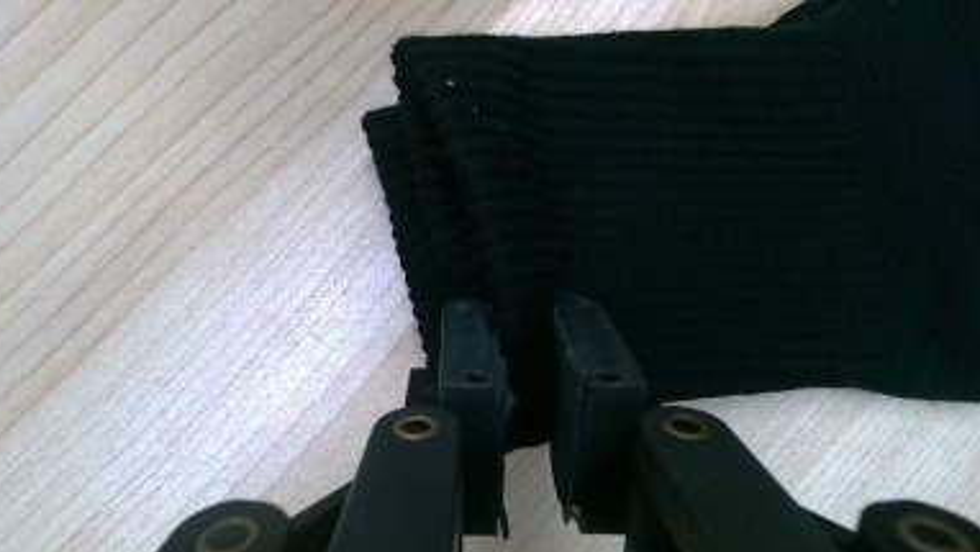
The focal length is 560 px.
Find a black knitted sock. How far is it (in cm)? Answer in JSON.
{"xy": [735, 181], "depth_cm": 10.3}
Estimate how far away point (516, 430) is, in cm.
9.5
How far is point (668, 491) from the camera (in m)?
0.063
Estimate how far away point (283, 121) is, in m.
0.127
